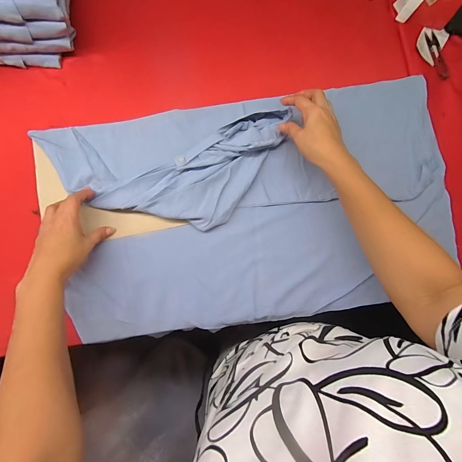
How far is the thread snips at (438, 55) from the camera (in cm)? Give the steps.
Opposite edges: (431, 32), (447, 78)
Physical size ~ 9.6 cm
Size in the image = sqrt((447 - 431)**2 + (78 - 32)**2) = 49 px
Focal length ~ 260 px
Depth = focal length * physical size / size in the image = 260 * 9.6 / 49 = 50.9 cm
